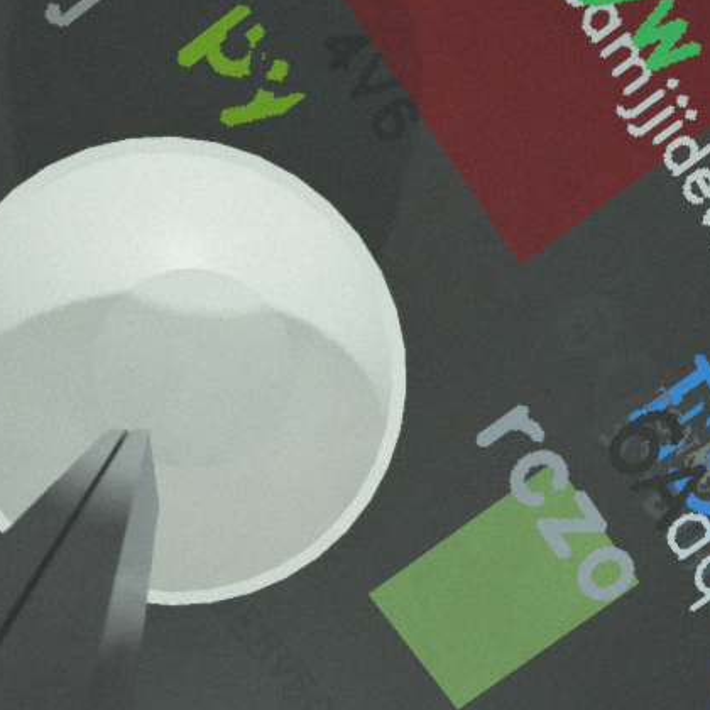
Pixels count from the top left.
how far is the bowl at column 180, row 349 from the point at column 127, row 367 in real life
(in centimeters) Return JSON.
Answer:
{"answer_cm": 1.4}
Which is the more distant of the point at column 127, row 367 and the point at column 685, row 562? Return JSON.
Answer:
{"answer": "point at column 685, row 562"}
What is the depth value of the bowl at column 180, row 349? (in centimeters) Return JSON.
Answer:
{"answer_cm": 16.0}
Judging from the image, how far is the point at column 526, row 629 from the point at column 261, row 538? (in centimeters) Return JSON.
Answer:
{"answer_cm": 8.6}
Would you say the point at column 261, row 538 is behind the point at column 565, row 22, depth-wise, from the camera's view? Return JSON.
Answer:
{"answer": false}
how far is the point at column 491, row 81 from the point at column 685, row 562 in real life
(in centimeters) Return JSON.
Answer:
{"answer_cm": 14.3}
